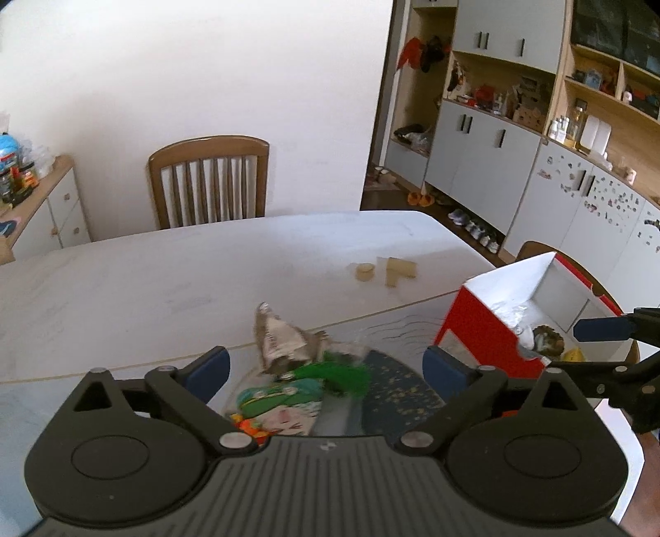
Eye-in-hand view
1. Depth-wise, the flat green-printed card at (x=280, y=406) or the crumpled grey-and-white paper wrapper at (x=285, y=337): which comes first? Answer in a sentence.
That would be the flat green-printed card.
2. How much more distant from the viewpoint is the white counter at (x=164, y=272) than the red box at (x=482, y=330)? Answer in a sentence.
It's 13.7 cm farther away.
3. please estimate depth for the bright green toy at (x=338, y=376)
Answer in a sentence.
That's 29.1 cm.
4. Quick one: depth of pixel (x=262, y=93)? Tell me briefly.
100.8 cm or so.
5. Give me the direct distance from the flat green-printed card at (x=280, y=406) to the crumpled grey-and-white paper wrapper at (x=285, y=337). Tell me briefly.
Roughly 8.2 cm in a straight line.
